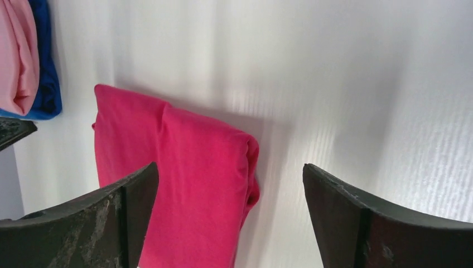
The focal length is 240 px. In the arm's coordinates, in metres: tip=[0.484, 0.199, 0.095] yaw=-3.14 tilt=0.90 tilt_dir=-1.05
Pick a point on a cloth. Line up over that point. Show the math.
Cloth: at (204, 153)
Spot straight below the gripper: (275, 151)
Error right in the image ~ -0.053 m
Error up in the image ~ -0.003 m
Image right, in the arm's axes = (cos(yaw), sin(yaw)) = (cos(-3.14), sin(-3.14)) = (-1.000, -0.002)
Image up, in the arm's axes = (-sin(yaw), cos(yaw)) = (0.002, -1.000)
Move = error right * image right + error up * image up = -0.053 * (-1.000, -0.002) + (-0.003) * (0.002, -1.000) = (0.053, 0.003) m
Goal = tip + move = (0.484, 0.199) + (0.053, 0.003) = (0.537, 0.202) m
Distance to move = sqrt(0.053**2 + 0.003**2) = 0.053 m
Lined up before moving (within 0.02 m)? 0.053 >= 0.02, so no
